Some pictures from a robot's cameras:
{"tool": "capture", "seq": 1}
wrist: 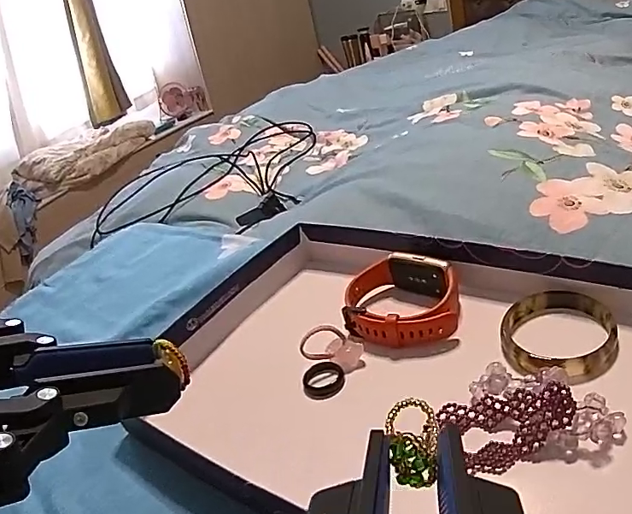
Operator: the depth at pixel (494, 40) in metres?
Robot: 1.5
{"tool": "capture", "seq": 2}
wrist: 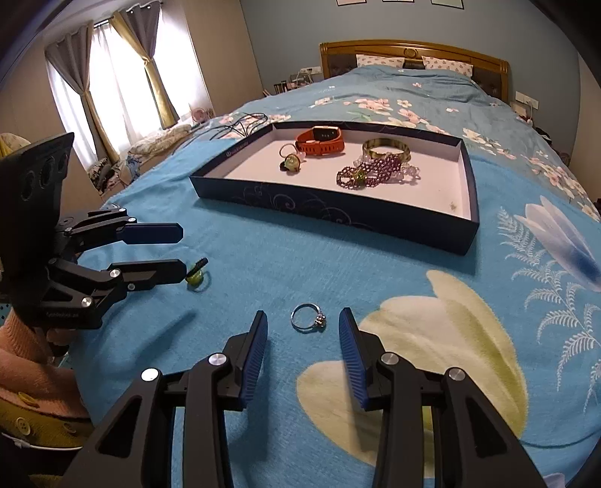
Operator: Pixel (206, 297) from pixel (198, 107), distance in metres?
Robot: 2.8
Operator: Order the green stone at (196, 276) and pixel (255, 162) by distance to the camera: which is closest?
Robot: green stone at (196, 276)
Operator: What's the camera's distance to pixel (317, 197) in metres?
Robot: 0.2
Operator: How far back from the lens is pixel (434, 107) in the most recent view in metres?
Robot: 0.7
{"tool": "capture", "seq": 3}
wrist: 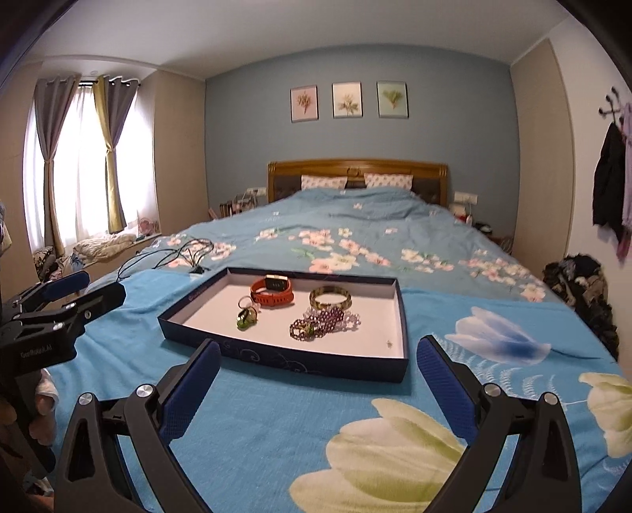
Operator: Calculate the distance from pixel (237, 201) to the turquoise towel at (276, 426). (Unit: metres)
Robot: 2.8
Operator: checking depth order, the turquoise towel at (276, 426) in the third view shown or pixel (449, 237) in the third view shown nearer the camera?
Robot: turquoise towel at (276, 426) in the third view shown
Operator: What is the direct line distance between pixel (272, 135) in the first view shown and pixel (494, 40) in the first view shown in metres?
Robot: 0.8
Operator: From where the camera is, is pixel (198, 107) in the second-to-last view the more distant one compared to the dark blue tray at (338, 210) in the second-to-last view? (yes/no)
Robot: Yes
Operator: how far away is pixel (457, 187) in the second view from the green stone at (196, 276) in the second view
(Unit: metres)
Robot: 0.3
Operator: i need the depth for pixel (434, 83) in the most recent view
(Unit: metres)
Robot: 1.6
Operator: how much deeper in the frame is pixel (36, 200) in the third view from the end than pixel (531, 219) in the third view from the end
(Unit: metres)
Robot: 1.5
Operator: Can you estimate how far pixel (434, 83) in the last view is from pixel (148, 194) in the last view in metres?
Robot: 3.1
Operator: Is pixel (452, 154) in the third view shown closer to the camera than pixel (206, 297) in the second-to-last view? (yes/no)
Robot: No
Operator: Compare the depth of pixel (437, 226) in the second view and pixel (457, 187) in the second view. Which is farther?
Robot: pixel (457, 187) in the second view
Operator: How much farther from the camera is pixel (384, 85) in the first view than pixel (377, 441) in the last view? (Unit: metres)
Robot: 1.1
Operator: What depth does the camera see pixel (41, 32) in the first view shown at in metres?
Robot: 2.1
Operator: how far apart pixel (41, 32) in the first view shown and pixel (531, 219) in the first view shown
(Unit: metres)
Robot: 2.5
